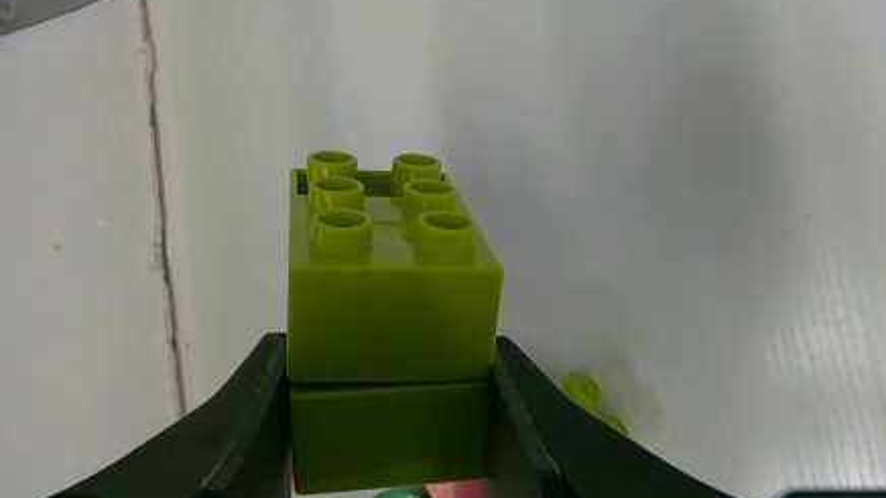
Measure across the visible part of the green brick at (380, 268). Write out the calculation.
Actual size ≈ 3.1 cm
Edge pixels: (289, 268), (500, 268)
Size in the image = 500 − 289 = 211 px
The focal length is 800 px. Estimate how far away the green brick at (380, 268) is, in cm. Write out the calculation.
Depth = focal length × actual size / size in the image = 800 × 3.1 / 211 = 11.8 cm
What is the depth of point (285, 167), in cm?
32.9
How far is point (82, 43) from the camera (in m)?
0.373
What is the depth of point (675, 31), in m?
0.273
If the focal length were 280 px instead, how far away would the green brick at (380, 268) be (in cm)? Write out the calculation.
Depth = focal length × actual size / size in the image = 280 × 3.1 / 211 = 4.1 cm
